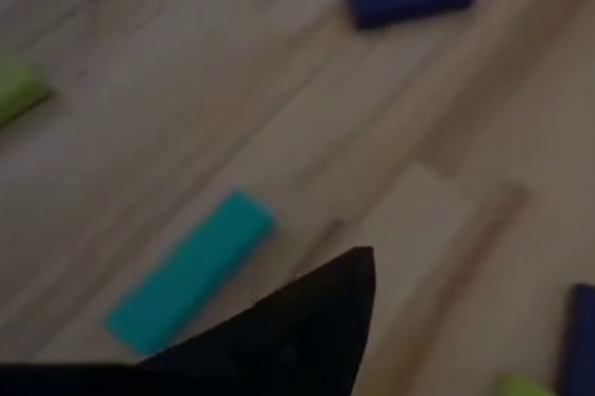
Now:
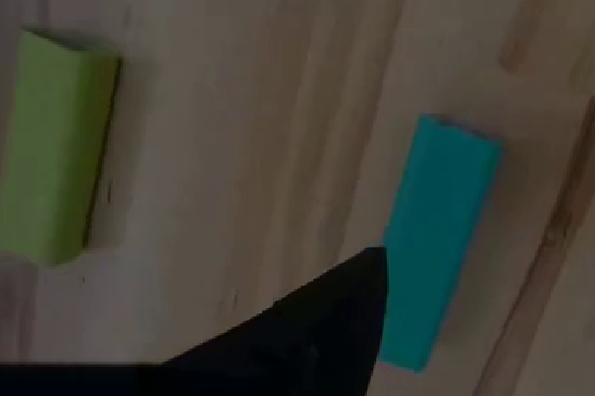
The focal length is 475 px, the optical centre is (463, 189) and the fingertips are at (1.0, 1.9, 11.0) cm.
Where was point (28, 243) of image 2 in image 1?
out of view
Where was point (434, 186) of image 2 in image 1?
[222, 227]
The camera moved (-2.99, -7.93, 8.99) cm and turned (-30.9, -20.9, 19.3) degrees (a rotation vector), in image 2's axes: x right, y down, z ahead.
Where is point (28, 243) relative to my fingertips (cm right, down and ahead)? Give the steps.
Same point in image 1: out of view, so can't triangulate
Depth by eye ≈ 15.8 cm
Right of the camera ≈ -14.7 cm
Down from the camera ≈ 1.8 cm
From the fingertips = (right, down, depth) - fingertips = (-14.7, 1.8, 15.8) - (1.0, 1.9, 11.0) = (-15.7, -0.1, 4.8) cm
If I closed now, would that point be between the fingertips? no
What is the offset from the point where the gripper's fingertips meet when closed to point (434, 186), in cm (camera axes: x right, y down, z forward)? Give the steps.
Same point in image 1: (222, 227)
Lens distortion: small
Without the rotation = (222, 227) rotated by (30.9, 20.9, -19.3) degrees = (386, 17)
Parallax in y = 17 - 186 = -169 px
Pixels from centre = 17 - 189 = -172 px
Depth = (focal length * move down - pixels from centre * move ahead) / parallax = (475 * (-7.93) - (-172) * 8.99) / (-169) = (-3766.75 - (-1546.28)) / (-169) = -2220.47 / (-169) = 13.1 cm
Right of the camera = (x - centre x) * depth / focal length = (434 - 463) * 13.1 / 475 = -0.8 cm
Down from the camera = (y - centre y) * depth / focal length = (186 - 189) * 13.1 / 475 = -0.1 cm
From the fingertips = (right, down, depth) - fingertips = (-0.8, -0.1, 13.1) - (1.0, 1.9, 11.0) = (-1.8, -2.0, 2.1) cm
If I closed now, would that point be between the fingertips? no
